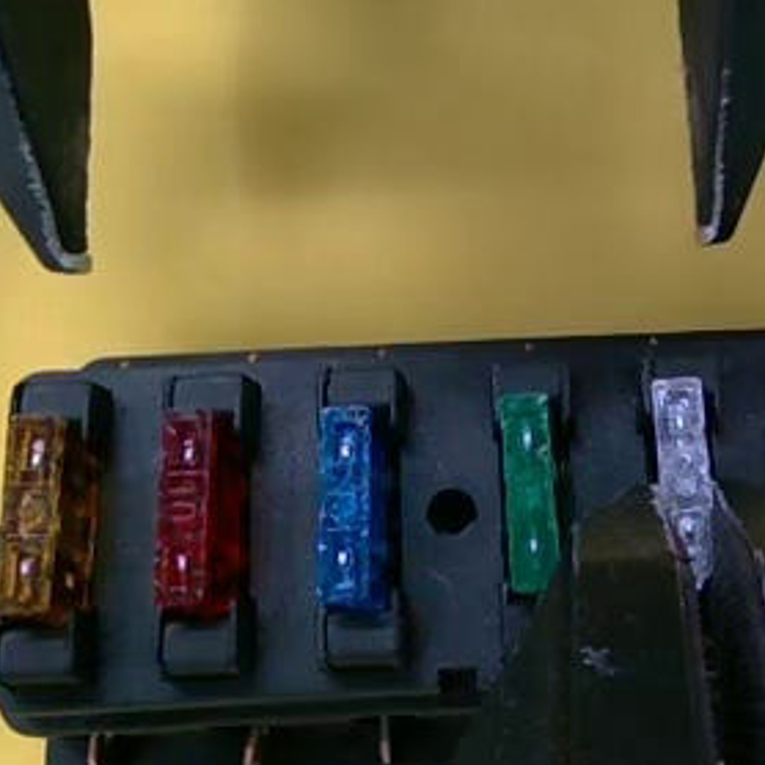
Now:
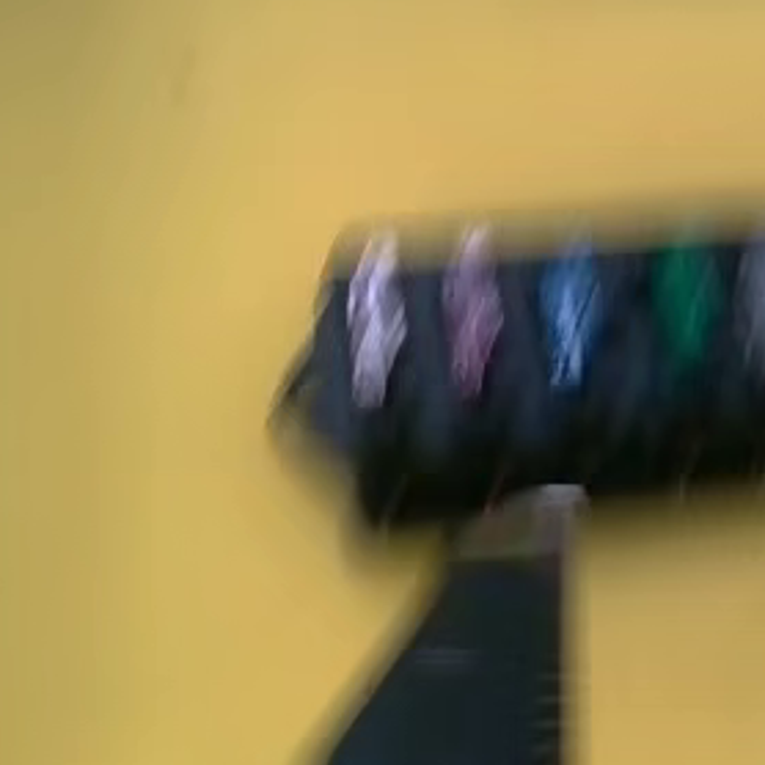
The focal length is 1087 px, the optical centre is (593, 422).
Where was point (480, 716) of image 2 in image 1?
on the gripper
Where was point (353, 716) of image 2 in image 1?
on the gripper
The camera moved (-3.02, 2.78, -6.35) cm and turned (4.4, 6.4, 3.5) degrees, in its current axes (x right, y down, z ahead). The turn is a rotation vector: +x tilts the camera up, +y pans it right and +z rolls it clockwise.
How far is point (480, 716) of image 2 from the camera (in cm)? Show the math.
Match in image 1: it moves with the camera, so can't triangulate
Depth by eye: about 6.6 cm
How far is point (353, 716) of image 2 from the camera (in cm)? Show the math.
Match in image 1: it moves with the camera, so can't triangulate
Depth by eye: about 6.6 cm
